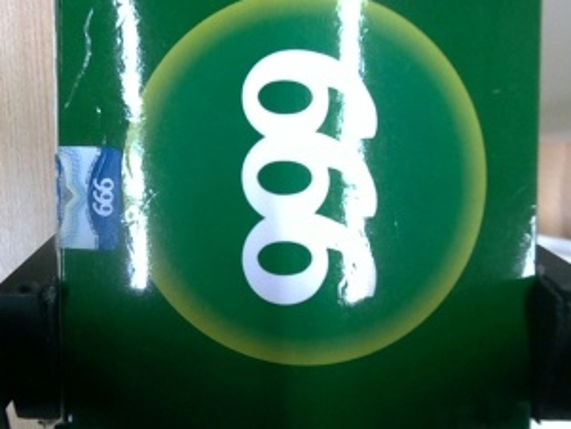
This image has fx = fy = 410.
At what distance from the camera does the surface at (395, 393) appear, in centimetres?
7.4 centimetres
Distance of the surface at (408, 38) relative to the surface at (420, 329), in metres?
0.049 metres
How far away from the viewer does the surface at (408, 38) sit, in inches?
2.8 inches
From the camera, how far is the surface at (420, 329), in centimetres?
7.4 centimetres
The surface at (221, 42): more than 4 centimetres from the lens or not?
Yes
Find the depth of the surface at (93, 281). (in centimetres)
6.7 centimetres
